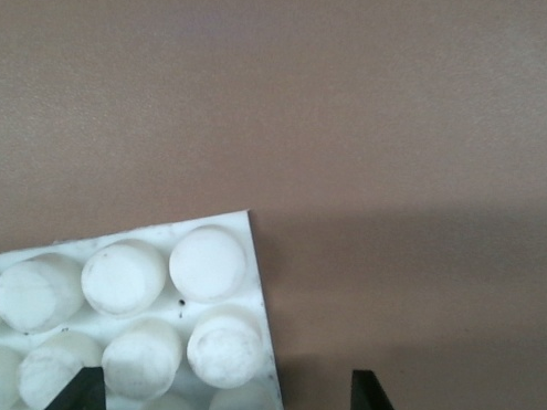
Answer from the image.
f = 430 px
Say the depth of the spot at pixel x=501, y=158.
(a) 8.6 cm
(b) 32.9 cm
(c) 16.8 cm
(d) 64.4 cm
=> (c) 16.8 cm
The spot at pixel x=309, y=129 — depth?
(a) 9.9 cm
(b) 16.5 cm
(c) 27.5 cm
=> (b) 16.5 cm
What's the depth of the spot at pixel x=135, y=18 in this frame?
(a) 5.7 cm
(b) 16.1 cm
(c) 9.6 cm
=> (b) 16.1 cm
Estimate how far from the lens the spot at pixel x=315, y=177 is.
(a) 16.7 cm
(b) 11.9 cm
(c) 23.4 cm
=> (a) 16.7 cm
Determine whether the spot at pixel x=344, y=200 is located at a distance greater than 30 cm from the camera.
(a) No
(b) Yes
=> (a) No
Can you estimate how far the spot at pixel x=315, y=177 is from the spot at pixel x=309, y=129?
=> 1.8 cm.
